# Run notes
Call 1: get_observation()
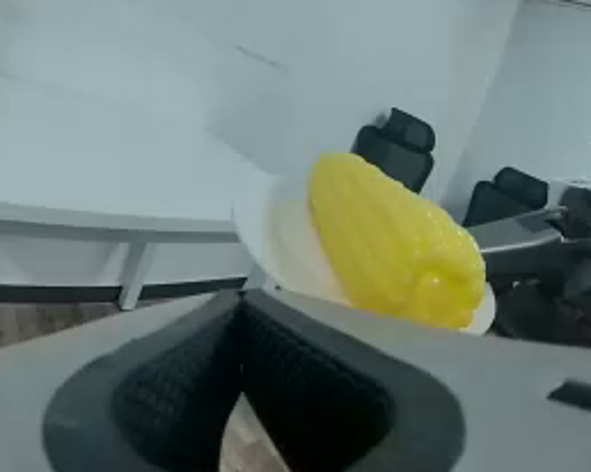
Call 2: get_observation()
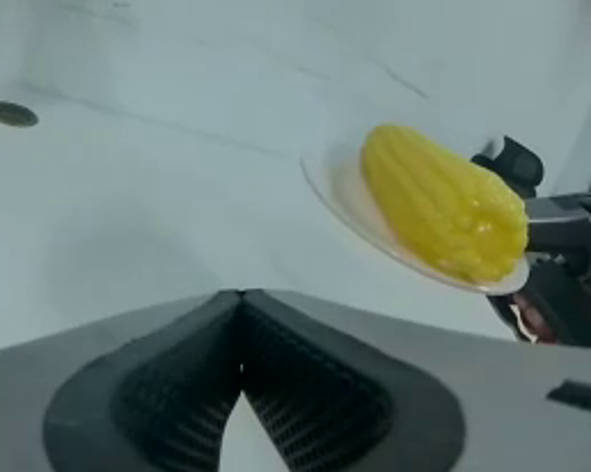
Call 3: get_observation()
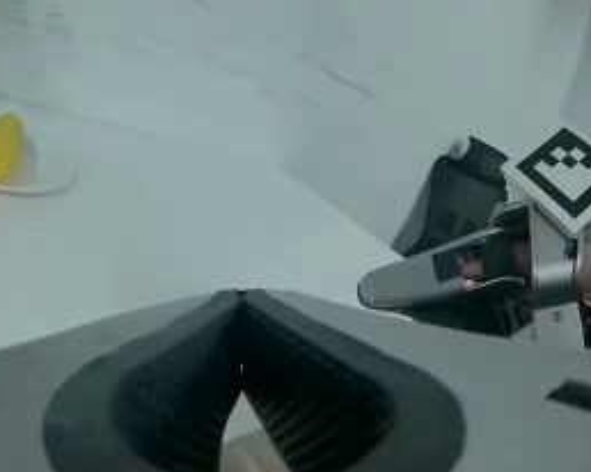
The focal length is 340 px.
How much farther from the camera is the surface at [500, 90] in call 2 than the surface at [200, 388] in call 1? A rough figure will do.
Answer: 1.36 meters.
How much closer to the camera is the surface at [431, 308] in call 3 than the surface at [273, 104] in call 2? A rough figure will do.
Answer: 0.48 meters.
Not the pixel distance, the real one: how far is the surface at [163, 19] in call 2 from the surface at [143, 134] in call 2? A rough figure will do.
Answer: Approximately 0.20 meters.
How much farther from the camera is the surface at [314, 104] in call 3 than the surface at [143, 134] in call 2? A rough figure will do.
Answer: 0.46 meters.
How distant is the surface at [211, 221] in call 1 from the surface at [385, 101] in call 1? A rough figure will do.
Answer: Approximately 1.64 meters.
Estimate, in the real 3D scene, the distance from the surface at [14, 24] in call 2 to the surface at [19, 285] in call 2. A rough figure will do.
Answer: Approximately 0.42 meters.
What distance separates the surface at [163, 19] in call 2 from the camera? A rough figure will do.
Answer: Approximately 0.47 meters.
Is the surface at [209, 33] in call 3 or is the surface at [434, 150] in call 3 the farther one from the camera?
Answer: The surface at [434, 150] in call 3.
